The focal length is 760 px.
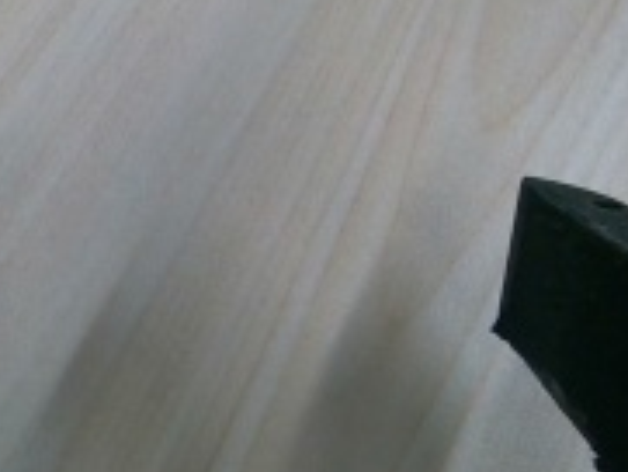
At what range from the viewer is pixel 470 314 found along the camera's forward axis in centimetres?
13.1

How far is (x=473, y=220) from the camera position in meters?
0.136

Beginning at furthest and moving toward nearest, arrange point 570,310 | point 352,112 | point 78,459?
point 352,112, point 78,459, point 570,310

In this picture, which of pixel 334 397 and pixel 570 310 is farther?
pixel 334 397

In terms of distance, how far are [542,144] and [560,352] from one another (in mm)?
57

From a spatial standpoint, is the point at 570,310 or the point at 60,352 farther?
the point at 60,352

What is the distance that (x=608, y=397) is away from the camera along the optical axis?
0.287 feet

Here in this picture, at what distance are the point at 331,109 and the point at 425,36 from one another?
2.4 centimetres

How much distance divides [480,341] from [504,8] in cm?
6.4

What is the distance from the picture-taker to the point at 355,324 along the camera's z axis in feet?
0.423

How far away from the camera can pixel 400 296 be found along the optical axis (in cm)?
13.1

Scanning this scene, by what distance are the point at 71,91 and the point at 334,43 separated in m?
0.051

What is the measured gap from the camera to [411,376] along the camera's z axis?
127 millimetres

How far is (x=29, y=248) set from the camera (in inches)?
4.97

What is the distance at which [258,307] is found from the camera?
0.420ft

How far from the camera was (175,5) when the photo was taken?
0.467 ft

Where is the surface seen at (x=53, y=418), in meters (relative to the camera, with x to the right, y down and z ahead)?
(-0.042, 0.030, 0.119)

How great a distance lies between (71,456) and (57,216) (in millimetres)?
40

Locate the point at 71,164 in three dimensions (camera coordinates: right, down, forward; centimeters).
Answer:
(-4.4, -1.3, 13.1)

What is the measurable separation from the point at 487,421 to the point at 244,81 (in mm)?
71

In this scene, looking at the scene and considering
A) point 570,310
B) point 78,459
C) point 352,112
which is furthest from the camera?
point 352,112

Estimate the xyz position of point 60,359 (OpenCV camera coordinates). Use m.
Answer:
(-0.042, 0.021, 0.122)
